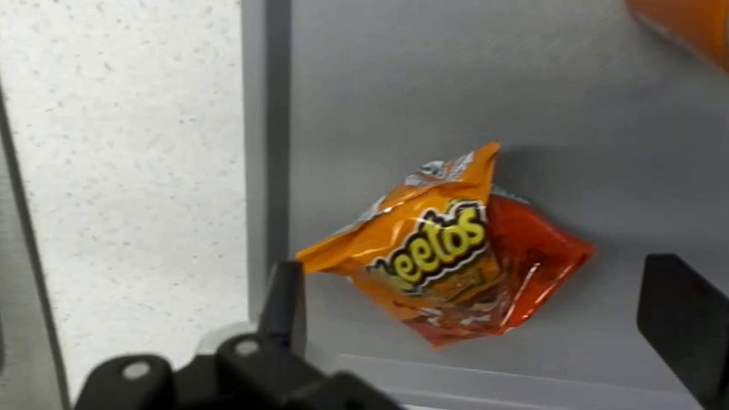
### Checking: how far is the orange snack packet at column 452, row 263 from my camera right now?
273 millimetres or so.

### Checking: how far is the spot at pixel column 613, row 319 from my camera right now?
352 millimetres or so.

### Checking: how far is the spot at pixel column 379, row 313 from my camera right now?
365 millimetres or so.

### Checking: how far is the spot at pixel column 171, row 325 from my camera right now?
386 millimetres or so.

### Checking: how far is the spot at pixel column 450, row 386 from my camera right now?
377 millimetres or so.

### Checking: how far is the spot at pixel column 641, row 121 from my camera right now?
301 millimetres or so.

